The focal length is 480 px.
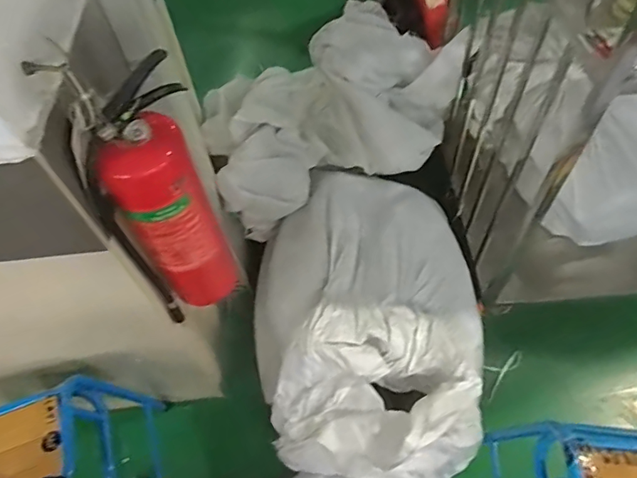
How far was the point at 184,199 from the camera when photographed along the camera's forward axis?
2.298ft

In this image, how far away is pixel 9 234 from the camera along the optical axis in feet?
2.157

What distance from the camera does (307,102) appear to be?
1.345m

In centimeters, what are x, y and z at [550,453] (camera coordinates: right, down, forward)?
(41.1, 38.0, 85.7)

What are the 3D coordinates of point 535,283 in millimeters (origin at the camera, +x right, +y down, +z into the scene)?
(653, 133, 1451)

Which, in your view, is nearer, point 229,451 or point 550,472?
point 550,472

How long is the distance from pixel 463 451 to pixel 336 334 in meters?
0.387

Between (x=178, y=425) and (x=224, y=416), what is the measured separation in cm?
14.4

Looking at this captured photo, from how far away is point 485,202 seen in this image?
128.5cm

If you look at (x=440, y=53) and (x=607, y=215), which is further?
(x=440, y=53)

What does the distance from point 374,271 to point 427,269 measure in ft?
0.420

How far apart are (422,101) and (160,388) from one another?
1004 mm

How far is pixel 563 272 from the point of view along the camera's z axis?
1.431 m

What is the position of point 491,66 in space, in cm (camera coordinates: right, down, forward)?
(43.1, -42.8, 120.1)

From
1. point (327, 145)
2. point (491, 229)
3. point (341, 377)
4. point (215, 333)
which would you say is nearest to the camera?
point (341, 377)

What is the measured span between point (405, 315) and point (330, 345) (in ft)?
0.631

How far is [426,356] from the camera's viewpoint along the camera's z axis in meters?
1.043

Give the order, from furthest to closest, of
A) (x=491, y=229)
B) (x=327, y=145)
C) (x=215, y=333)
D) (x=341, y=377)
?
1. (x=215, y=333)
2. (x=327, y=145)
3. (x=491, y=229)
4. (x=341, y=377)

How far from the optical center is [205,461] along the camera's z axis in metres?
1.471

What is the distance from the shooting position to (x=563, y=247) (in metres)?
1.380

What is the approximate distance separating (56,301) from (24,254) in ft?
0.507

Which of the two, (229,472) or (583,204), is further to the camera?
(229,472)

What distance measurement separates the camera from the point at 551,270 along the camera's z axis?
4.676 ft
